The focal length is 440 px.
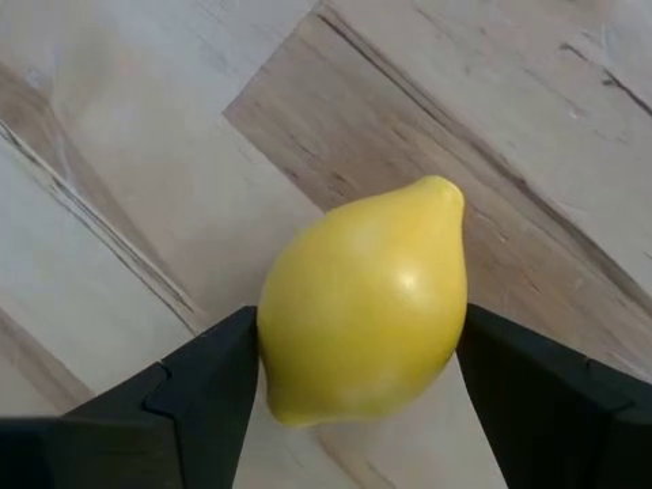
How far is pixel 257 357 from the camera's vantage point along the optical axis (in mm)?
98

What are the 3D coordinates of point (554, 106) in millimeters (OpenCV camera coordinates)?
(60, -36, 114)

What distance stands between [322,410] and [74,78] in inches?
4.34

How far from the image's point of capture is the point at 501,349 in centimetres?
8.3

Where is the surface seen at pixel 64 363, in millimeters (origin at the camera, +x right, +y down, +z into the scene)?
(-80, 36, 134)

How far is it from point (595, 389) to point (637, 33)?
0.096 meters

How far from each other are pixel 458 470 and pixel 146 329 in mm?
103

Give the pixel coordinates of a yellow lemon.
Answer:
[364,302]

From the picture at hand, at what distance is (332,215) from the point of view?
100mm

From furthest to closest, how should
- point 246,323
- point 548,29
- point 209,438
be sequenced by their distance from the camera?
point 548,29, point 246,323, point 209,438

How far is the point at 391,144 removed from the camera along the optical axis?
118 millimetres

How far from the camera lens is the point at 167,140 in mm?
122

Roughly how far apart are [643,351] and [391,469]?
79 millimetres

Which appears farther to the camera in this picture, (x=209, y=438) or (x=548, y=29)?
(x=548, y=29)

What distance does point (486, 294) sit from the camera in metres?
0.123

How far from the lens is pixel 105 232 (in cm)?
12.7

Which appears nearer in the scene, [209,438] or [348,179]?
[209,438]

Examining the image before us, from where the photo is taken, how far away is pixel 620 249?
11.9 cm
